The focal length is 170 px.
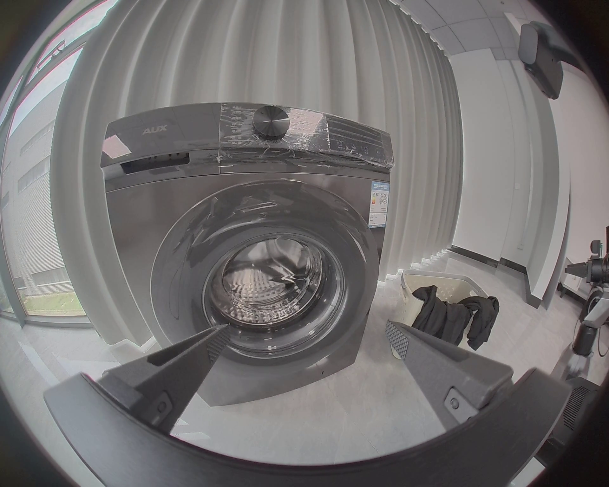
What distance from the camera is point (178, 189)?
0.688 feet

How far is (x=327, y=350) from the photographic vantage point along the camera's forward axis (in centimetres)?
40.0

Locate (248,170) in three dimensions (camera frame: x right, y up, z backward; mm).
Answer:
(-89, 116, -241)

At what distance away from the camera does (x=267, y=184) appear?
23.8cm

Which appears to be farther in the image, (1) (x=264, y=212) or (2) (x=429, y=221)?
(2) (x=429, y=221)

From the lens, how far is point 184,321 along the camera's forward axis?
0.240 m

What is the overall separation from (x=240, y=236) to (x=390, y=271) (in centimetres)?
134.6

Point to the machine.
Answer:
(254, 254)

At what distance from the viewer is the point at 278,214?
10.19 inches

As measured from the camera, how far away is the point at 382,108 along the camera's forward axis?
2.463ft

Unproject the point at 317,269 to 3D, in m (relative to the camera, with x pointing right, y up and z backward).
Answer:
(0.033, -0.066, -0.414)

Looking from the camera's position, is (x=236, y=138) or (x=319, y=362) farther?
(x=319, y=362)

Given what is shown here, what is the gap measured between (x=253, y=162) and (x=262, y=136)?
44 mm

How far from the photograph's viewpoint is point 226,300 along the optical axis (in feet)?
1.251

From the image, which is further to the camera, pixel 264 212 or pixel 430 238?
pixel 430 238

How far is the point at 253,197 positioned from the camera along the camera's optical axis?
0.235 metres

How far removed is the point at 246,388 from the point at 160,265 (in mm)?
463

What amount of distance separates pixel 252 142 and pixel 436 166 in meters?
1.674
